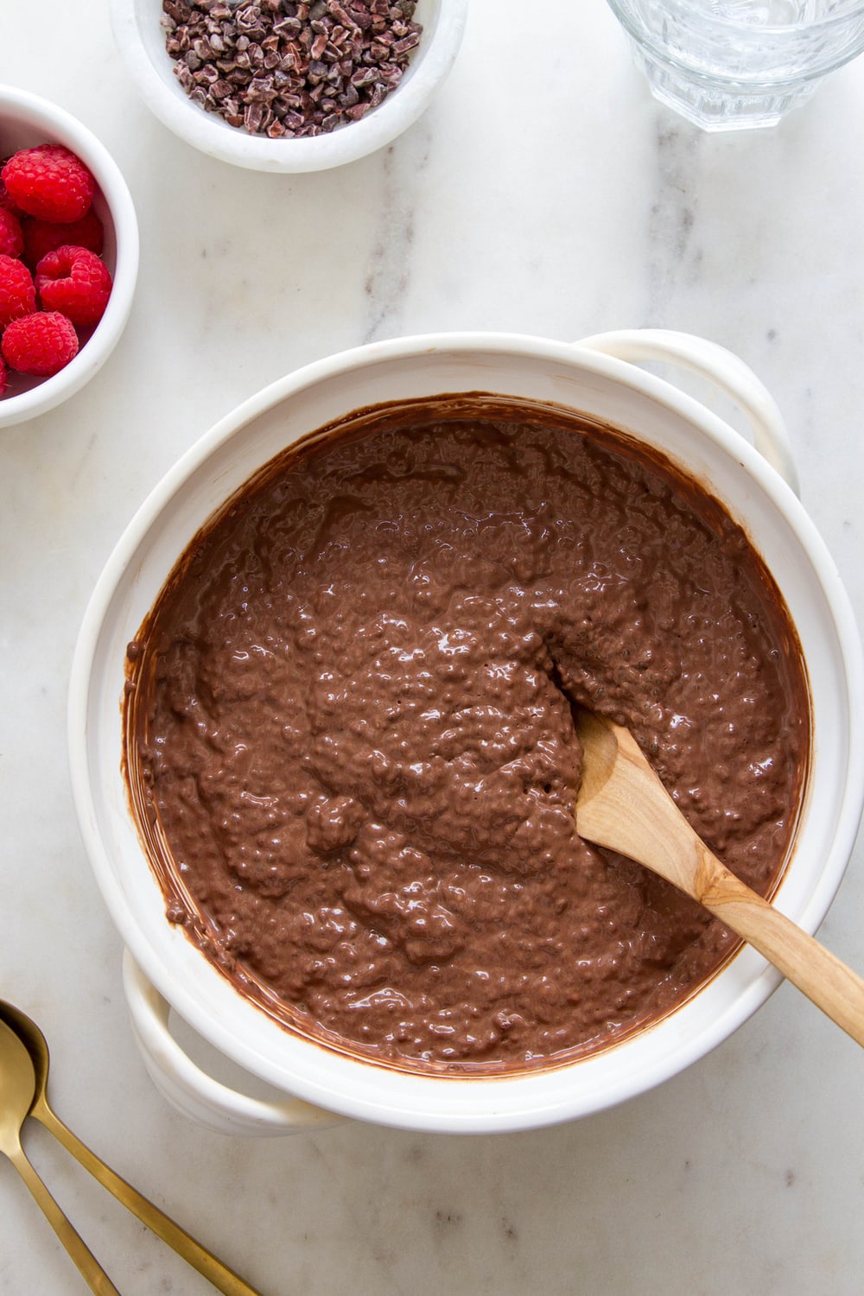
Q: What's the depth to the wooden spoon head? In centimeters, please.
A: 42.5 cm
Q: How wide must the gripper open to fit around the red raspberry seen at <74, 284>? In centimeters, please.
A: 2.1 cm
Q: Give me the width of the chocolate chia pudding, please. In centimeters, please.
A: 18.6 cm
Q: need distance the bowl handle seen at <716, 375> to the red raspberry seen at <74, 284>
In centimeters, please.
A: 18.4 cm
